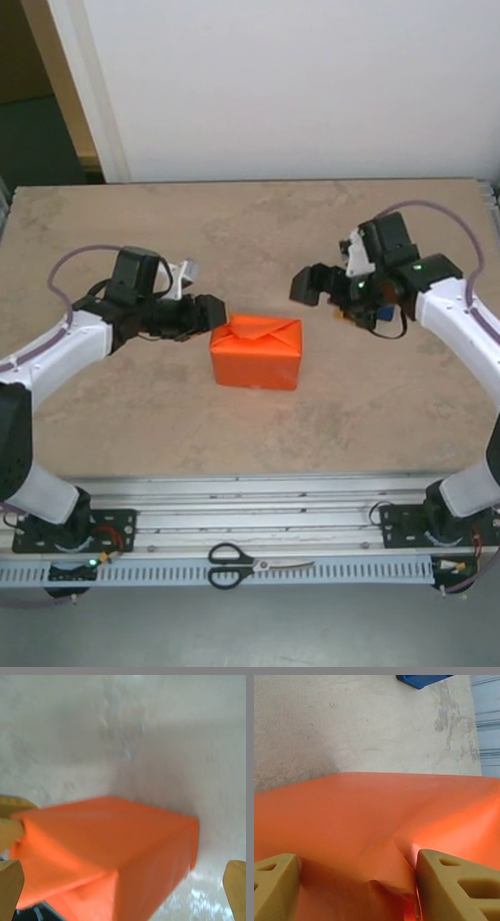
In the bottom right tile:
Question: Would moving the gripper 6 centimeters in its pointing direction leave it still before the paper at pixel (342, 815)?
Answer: nope

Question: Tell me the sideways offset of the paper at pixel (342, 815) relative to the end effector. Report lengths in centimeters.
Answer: 0.6 left

